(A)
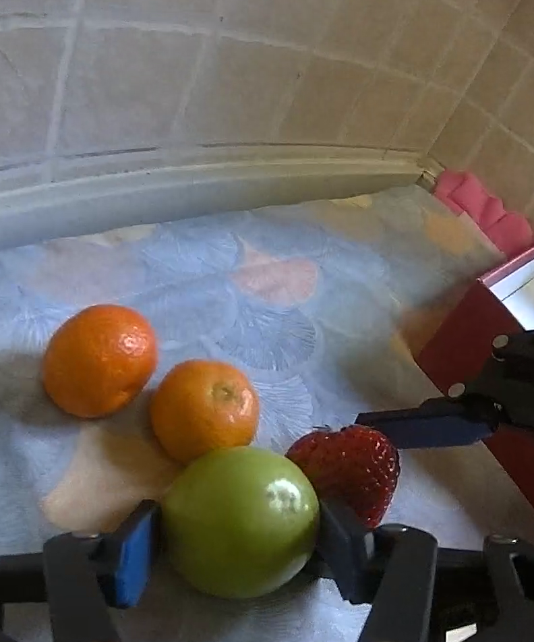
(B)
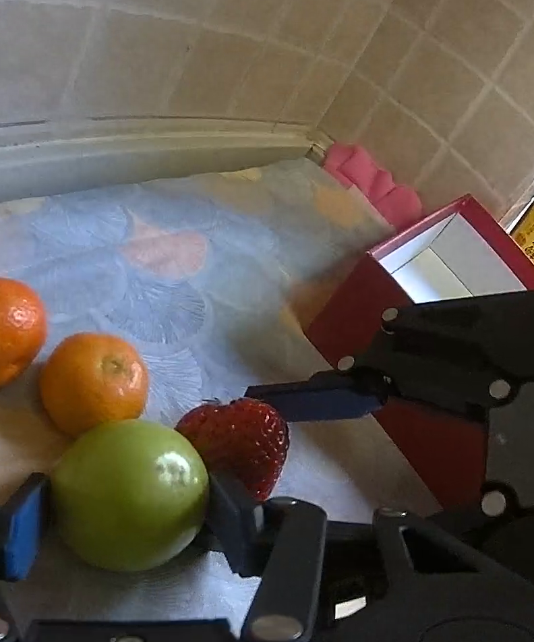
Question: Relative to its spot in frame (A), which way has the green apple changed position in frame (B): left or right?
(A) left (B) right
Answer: (A)

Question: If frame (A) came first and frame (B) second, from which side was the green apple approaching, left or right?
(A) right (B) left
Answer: (A)

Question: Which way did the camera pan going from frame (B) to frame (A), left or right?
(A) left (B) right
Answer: (A)

